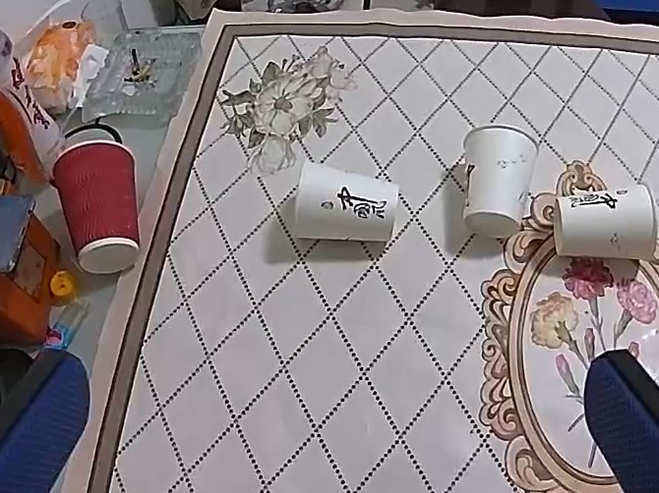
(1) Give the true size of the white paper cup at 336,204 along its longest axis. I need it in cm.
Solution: 9.2 centimetres.
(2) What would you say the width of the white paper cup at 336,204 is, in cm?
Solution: 6.0 centimetres.
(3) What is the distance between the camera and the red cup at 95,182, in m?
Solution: 0.553 metres.
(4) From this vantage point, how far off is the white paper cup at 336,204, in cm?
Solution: 52.9 centimetres.
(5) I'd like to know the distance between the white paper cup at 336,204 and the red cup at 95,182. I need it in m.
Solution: 0.234 metres.
